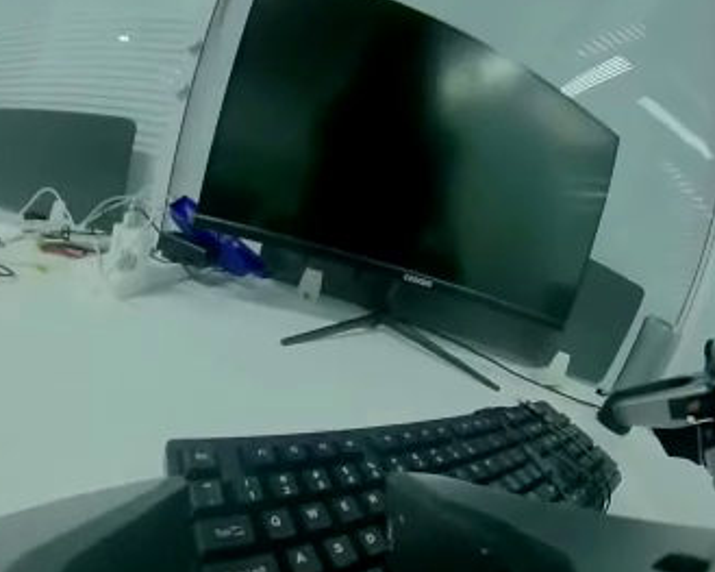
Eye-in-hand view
the surface at (348, 416) observed depth ... 290 mm
range delta the surface at (494, 299) minus the surface at (218, 148) ... 139 mm
est. distance the surface at (218, 148) to the surface at (348, 416) ... 337 mm
the surface at (222, 196) distance from the surface at (494, 299) ... 413 mm
the surface at (207, 459) depth value ... 131 mm
the surface at (579, 257) depth (from camera) ... 528 mm
the surface at (207, 459) ↔ the surface at (579, 257) distance ... 614 mm
farther from viewpoint the surface at (222, 196) vs the surface at (35, 414) ... the surface at (222, 196)
